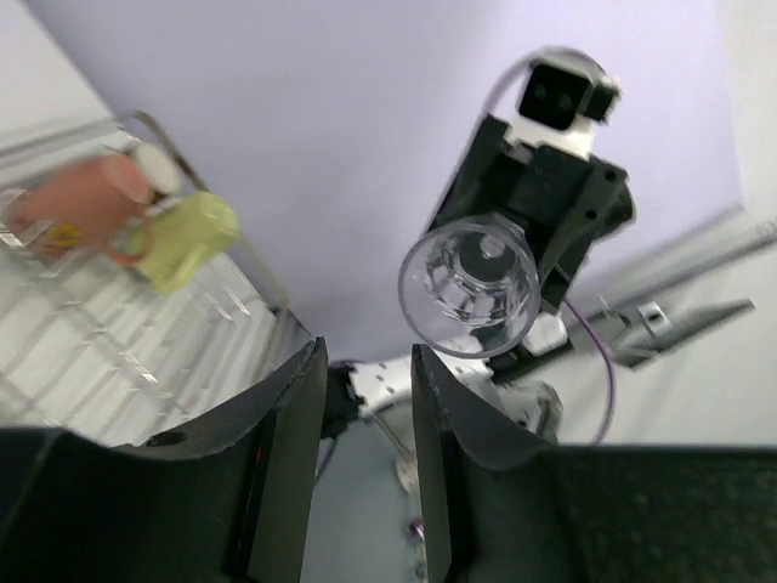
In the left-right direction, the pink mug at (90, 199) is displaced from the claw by 26.4 cm left.
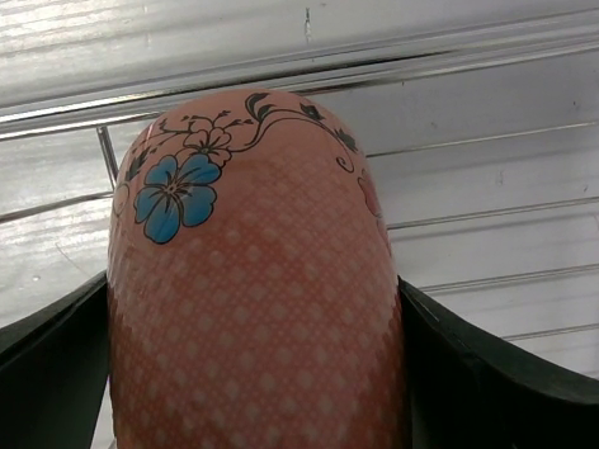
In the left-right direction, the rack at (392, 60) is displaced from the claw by 5.2 cm right.
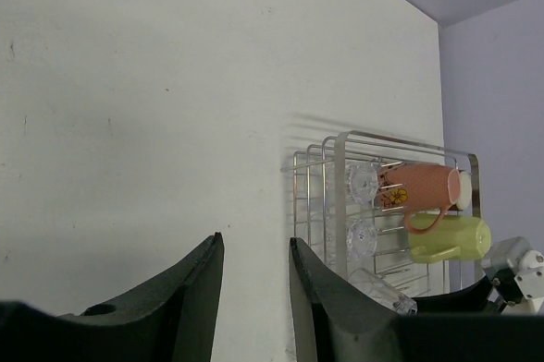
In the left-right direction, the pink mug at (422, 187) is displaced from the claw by 22.1 cm right.
